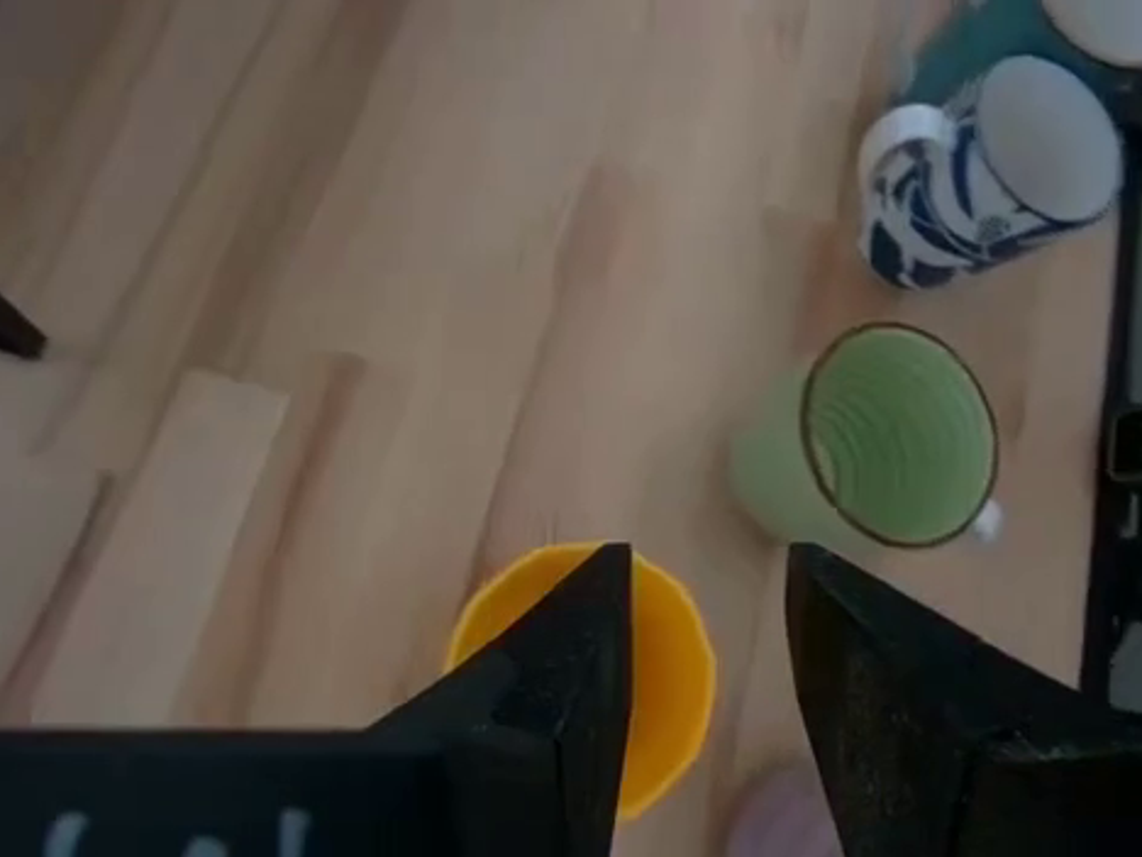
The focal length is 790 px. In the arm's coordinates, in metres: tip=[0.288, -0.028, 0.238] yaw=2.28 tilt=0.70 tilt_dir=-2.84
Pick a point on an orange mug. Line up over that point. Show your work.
Orange mug: at (672, 658)
Going straight down, the gripper lands at: (490, 648)
Offset right in the image ≈ 0.050 m
Offset up in the image ≈ -0.006 m
Image right, in the arm's axes = (cos(yaw), sin(yaw)) = (cos(2.28), sin(2.28)) = (-0.651, 0.759)
Image up, in the arm's axes = (-sin(yaw), cos(yaw)) = (-0.759, -0.651)
Move = offset right * image right + offset up * image up = 0.050 * (-0.651, 0.759) + (-0.006) * (-0.759, -0.651) = (-0.028, 0.042) m
Target = tip + move = (0.288, -0.028) + (-0.028, 0.042) = (0.260, 0.014) m
Distance to move = sqrt((-0.028)^2 + 0.042^2) = 0.050 m
Lined up before moving (within 0.02 m)? 0.050 >= 0.02, so no
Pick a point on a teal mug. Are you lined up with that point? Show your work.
Teal mug: at (1106, 37)
Going straight down, the gripper lands at: (490, 648)
Offset right in the image ≈ 0.252 m
Offset up in the image ≈ 0.272 m
Image right, in the arm's axes = (cos(yaw), sin(yaw)) = (cos(2.28), sin(2.28)) = (-0.651, 0.759)
Image up, in the arm's axes = (-sin(yaw), cos(yaw)) = (-0.759, -0.651)
Move = offset right * image right + offset up * image up = 0.252 * (-0.651, 0.759) + 0.272 * (-0.759, -0.651) = (-0.371, 0.014) m
Target = tip + move = (0.288, -0.028) + (-0.371, 0.014) = (-0.083, -0.014) m
Distance to move = sqrt((-0.371)^2 + 0.014^2) = 0.371 m
Lined up (within 0.02 m)? 0.371 >= 0.02, so no
